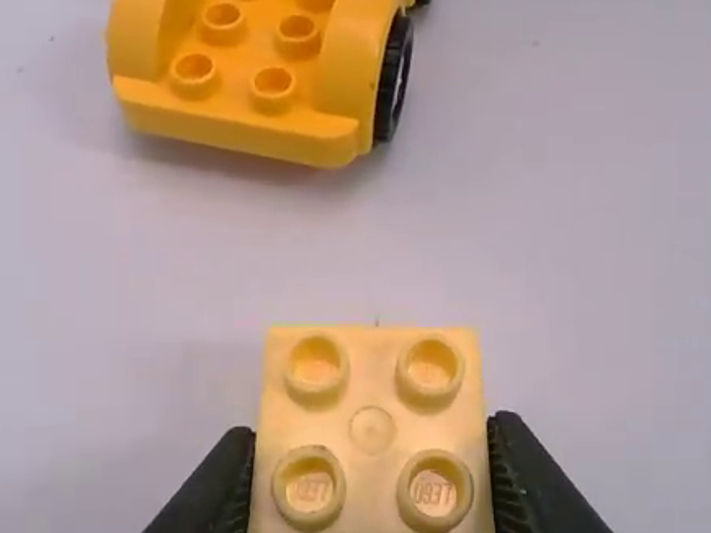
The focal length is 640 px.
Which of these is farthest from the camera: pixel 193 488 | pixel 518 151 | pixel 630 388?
pixel 518 151

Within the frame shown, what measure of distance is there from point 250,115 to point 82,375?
0.189 ft

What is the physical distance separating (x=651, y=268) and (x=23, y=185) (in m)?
0.134

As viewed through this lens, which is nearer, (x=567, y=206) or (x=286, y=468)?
(x=286, y=468)

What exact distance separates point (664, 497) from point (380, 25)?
0.097 m

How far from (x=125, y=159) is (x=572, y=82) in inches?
4.27

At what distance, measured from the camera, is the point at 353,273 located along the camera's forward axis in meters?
0.128

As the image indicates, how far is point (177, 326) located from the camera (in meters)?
0.122

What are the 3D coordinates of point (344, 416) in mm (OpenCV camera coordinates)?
(-2, 21, 92)

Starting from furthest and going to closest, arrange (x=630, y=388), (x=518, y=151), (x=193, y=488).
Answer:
(x=518, y=151) > (x=630, y=388) > (x=193, y=488)

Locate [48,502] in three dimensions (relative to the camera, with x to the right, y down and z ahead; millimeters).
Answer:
(-51, 39, 107)

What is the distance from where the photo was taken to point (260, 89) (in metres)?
0.124

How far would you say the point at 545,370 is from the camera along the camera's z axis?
11.9cm

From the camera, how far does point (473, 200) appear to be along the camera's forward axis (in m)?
0.138

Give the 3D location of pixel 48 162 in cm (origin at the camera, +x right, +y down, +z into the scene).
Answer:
(-6.9, -2.3, 14.1)

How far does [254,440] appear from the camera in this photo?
0.299 feet

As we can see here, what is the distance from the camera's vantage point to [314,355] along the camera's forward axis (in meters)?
0.097

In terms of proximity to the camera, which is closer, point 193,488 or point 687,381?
point 193,488

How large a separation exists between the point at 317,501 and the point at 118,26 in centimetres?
9.6

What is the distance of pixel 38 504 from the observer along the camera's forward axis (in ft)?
0.350

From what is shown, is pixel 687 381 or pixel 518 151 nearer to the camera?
pixel 687 381

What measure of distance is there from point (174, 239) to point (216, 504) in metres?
0.073

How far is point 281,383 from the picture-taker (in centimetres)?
9.4
